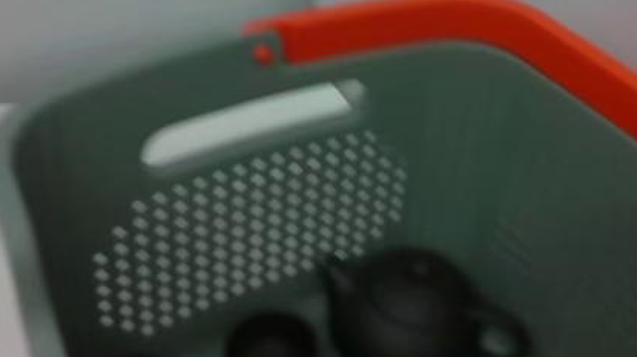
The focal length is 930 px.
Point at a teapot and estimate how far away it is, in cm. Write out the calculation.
Location: (407, 319)
Edges: (330, 329), (491, 306)
Size in the image = sqrt((491 - 330)^2 + (329 - 306)^2) = 163 px
Real size: about 8.4 cm
Distance = focal length * real size / size in the image = 930 * 8.4 / 163 = 47.9 cm
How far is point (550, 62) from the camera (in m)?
0.419
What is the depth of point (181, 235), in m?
0.439
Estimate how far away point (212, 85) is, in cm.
39.6
